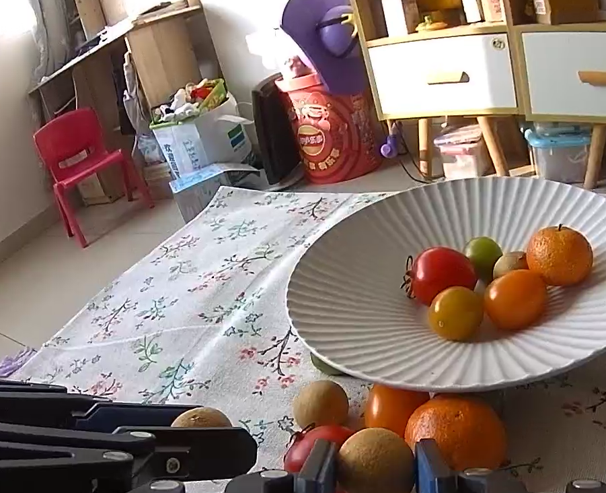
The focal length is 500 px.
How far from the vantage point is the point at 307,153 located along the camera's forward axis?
59.26 inches

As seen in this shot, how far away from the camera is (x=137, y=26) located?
1620 mm

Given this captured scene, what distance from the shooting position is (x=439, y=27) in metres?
1.117

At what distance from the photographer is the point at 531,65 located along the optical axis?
0.984 meters

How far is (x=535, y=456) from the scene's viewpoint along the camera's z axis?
182mm

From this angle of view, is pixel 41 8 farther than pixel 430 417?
Yes

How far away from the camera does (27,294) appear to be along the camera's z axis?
1610 millimetres

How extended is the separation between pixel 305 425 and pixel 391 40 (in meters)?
1.110

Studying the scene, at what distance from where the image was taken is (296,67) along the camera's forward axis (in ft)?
4.749

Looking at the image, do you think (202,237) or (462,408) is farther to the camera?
(202,237)

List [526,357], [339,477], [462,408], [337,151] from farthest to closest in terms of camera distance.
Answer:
1. [337,151]
2. [526,357]
3. [462,408]
4. [339,477]

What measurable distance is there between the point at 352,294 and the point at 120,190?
2.151m

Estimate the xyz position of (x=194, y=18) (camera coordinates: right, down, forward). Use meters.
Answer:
(-0.448, -0.908, 1.810)

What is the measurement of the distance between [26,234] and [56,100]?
663 mm

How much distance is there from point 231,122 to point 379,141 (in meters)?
0.524

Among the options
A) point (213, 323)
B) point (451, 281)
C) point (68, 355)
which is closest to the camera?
point (451, 281)

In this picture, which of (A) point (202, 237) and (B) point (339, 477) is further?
(A) point (202, 237)

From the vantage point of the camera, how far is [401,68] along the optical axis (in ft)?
3.860

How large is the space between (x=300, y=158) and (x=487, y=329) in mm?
1390

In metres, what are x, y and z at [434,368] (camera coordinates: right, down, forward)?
(0.058, 0.054, 0.213)

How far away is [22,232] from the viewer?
2223 millimetres

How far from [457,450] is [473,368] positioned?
0.047 metres

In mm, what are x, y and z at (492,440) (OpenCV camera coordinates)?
(71, 72, 169)
